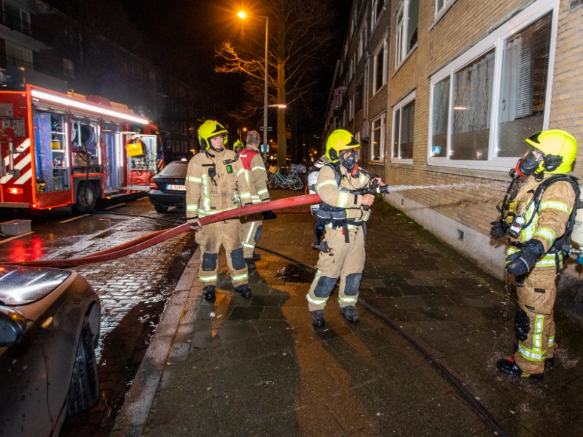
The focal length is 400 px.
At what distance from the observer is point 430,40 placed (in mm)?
8855

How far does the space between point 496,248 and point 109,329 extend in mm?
4732

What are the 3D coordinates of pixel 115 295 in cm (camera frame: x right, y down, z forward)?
(-214, 94, 495)

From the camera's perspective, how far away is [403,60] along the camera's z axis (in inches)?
449

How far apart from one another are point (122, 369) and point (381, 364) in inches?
83.0

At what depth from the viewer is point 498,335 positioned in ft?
12.1

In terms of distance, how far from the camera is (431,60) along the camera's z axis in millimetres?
8769

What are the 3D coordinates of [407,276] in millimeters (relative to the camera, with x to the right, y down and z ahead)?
(1565, 786, 5435)

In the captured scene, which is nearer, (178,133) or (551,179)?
(551,179)

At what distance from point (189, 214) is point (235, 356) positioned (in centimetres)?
174

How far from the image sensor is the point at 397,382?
2972 mm

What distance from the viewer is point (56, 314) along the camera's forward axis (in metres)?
2.26

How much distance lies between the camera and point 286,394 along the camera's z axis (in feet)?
9.36

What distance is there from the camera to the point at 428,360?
10.8ft

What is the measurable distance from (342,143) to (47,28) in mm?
31711

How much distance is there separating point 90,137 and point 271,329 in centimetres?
972

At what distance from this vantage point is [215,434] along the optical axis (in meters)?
2.48

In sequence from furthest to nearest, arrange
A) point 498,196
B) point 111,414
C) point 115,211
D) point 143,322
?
1. point 115,211
2. point 498,196
3. point 143,322
4. point 111,414

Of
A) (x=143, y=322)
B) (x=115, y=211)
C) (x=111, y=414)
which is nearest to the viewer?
(x=111, y=414)

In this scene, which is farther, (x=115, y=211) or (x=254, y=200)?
(x=115, y=211)

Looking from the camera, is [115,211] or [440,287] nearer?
[440,287]

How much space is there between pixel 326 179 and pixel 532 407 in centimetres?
225

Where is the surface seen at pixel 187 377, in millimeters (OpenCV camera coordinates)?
(-785, 1209, 3074)
